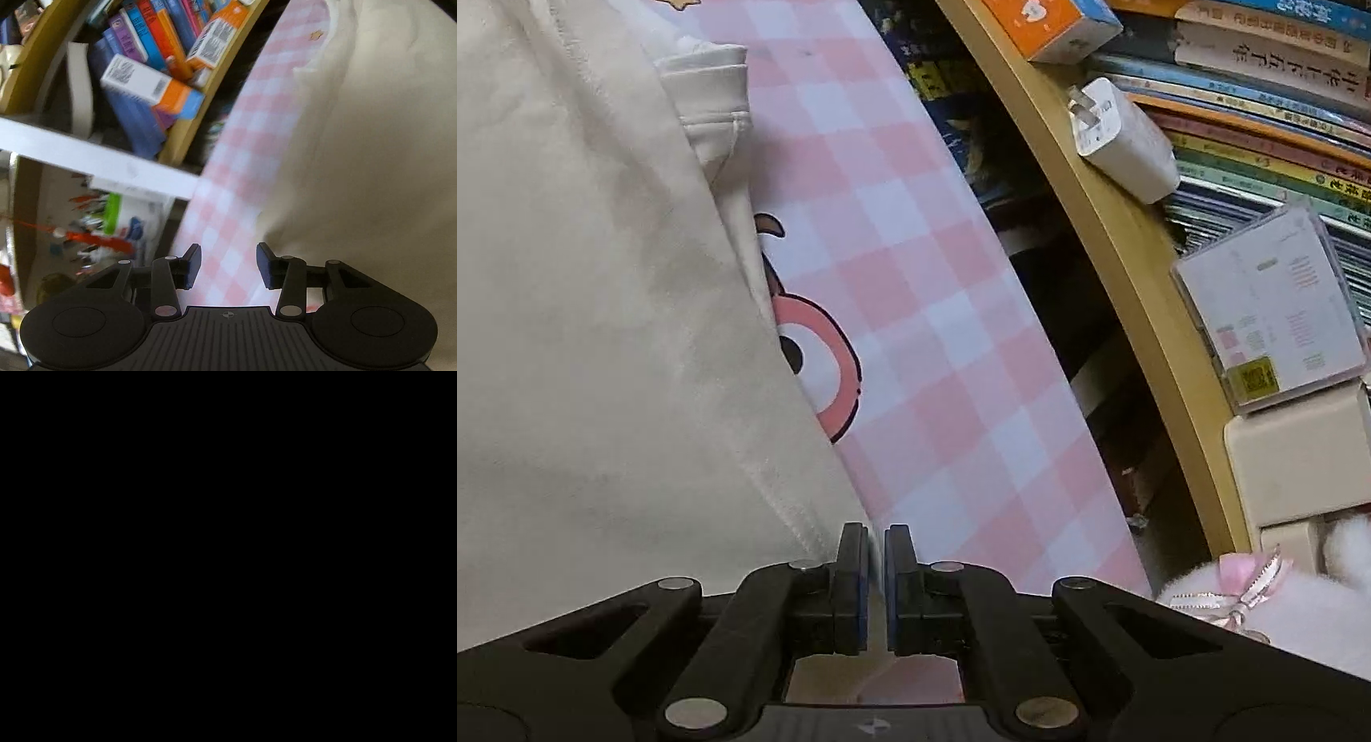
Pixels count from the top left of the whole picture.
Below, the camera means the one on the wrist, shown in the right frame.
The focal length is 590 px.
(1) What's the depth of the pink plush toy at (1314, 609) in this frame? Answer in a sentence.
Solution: The scene depth at the pink plush toy at (1314, 609) is 19.1 cm.
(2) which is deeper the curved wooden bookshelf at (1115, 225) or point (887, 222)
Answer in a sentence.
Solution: Between the curved wooden bookshelf at (1115, 225) and point (887, 222), the more distant from the lens is the curved wooden bookshelf at (1115, 225).
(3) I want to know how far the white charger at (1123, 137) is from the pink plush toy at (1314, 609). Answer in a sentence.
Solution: The estimated distance from the pink plush toy at (1314, 609) to the white charger at (1123, 137) is 21.6 cm.
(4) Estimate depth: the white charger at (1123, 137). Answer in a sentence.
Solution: The white charger at (1123, 137) sits 23.9 cm from the camera.
